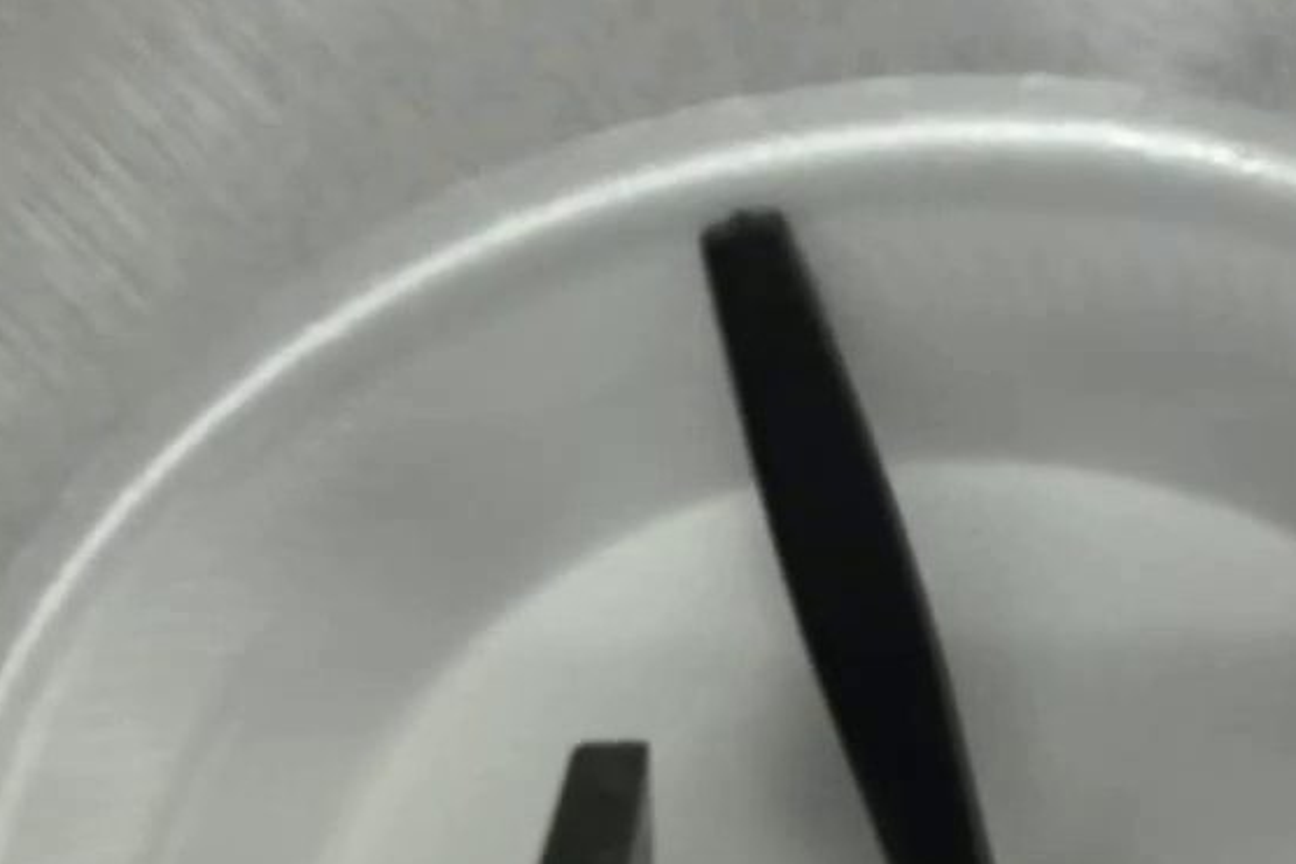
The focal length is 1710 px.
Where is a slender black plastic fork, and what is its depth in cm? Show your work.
Position in the image: (823, 485)
Opposite edges: (833, 721), (948, 684)
Apparent size = sqrt((948 - 833)**2 + (721 - 684)**2) = 121 px
True size ~ 1.1 cm
Depth = focal length * true size / apparent size = 1710 * 1.1 / 121 = 15.5 cm
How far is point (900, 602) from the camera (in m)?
0.155
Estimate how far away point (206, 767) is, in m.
0.182
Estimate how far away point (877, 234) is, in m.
0.151
